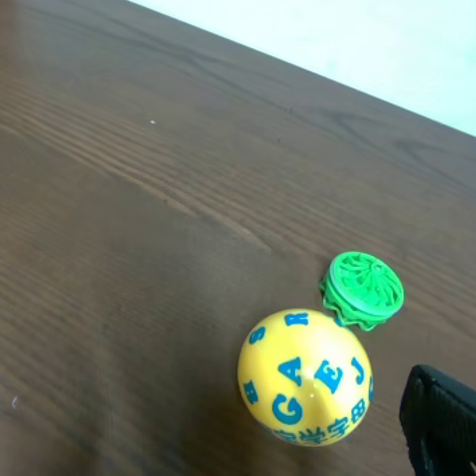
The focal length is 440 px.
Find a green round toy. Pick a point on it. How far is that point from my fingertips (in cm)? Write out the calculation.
Where the fingertips would meet: at (184, 389), depth ≈ 9.5 cm
Green round toy: at (362, 286), depth ≈ 28.7 cm
Forward = object depth - fingertip depth = 28.7 - 9.5 = 19.2 cm
Right of the fingertips ≈ 11.6 cm
Down from the fingertips ≈ 0.0 cm
Total distance = sqrt(forward^2 + right^2 + down^2) = sqrt(19.2^2 + 11.6^2 + 0.0^2) = 22.4 cm
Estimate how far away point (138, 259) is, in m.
0.292
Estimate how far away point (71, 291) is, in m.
0.263
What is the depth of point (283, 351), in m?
0.198
